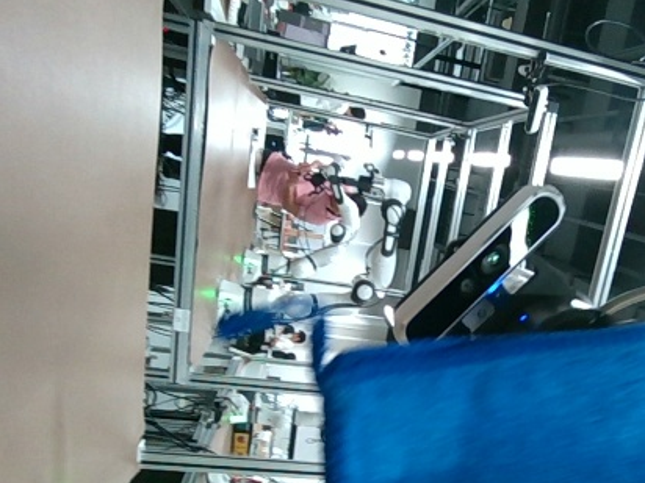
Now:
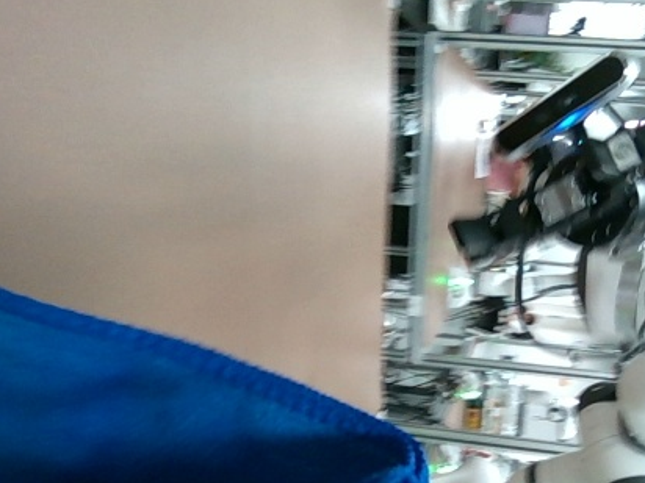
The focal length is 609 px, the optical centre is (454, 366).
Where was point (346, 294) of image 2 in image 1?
[105, 303]
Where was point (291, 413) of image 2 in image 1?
moved
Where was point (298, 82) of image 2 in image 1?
[47, 36]
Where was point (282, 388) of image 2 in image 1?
moved
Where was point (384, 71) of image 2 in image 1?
[154, 51]
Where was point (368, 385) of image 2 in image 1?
[129, 410]
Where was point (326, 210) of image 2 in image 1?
[82, 200]
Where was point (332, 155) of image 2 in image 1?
[91, 135]
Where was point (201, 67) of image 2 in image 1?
out of view
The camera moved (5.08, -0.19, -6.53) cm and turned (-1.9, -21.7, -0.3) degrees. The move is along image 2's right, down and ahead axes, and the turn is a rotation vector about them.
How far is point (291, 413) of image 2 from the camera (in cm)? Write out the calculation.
Match in image 1: it moved, so can't triangulate
Depth ≈ 17.6 cm
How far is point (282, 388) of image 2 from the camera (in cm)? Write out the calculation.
Match in image 1: it moved, so can't triangulate
Depth ≈ 17.8 cm
